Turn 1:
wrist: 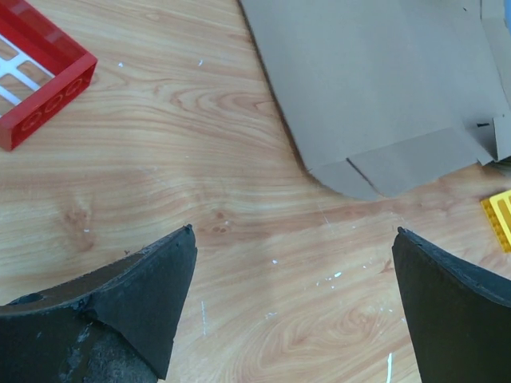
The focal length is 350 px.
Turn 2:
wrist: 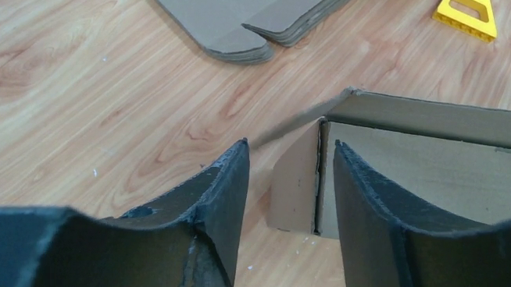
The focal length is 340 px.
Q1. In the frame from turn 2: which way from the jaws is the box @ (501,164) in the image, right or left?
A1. right

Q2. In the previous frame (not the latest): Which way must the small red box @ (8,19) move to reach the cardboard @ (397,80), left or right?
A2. right

